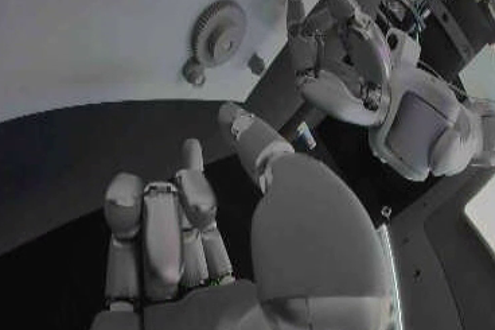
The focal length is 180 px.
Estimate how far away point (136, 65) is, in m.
0.128
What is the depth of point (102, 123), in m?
0.146
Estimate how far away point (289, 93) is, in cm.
48.2
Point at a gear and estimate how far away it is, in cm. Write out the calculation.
Position in the image: (218, 31)
Endpoints: (203, 63), (233, 2)
Span in the image = √((233 - 203)² + (63 - 2)²) = 68 px
Real span ≈ 5.6 cm
Depth = focal length · real span / span in the image = 180 · 5.6 / 68 = 14.8 cm
